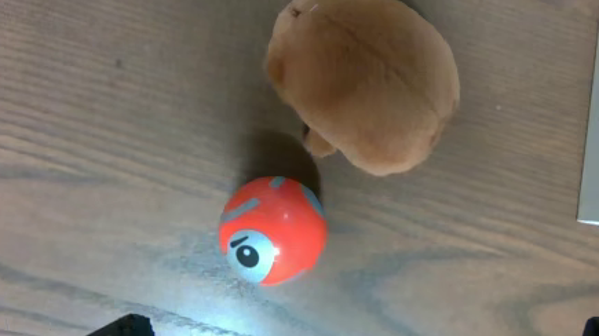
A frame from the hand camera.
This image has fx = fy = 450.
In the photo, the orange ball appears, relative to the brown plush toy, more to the left.
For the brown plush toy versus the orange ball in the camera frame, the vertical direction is up.
